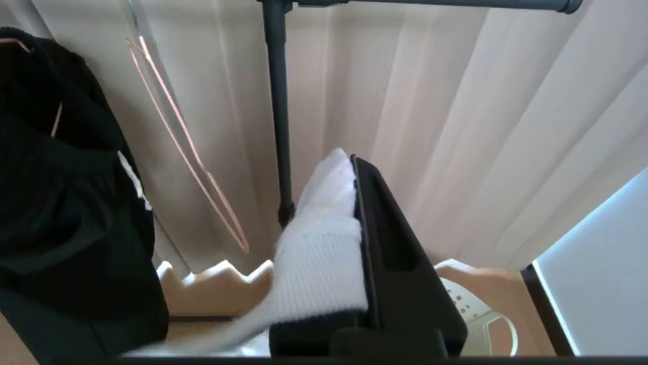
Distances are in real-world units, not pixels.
distance between the spot at column 108, row 173 and the spot at column 600, row 137 = 1.079 m.
the spot at column 189, row 231 or the spot at column 108, row 173 farther away = The spot at column 189, row 231.
the spot at column 363, row 80 range from camera = 0.729 m.
the spot at column 571, row 295 observed depth = 1.161 m.
more distant of the spot at column 416, row 18 / the spot at column 600, row 137 = The spot at column 600, row 137.
distance camera to the spot at column 296, row 67 = 0.677 m.
3D distance between the spot at column 296, row 67 and the spot at column 189, row 231 = 0.750 m.
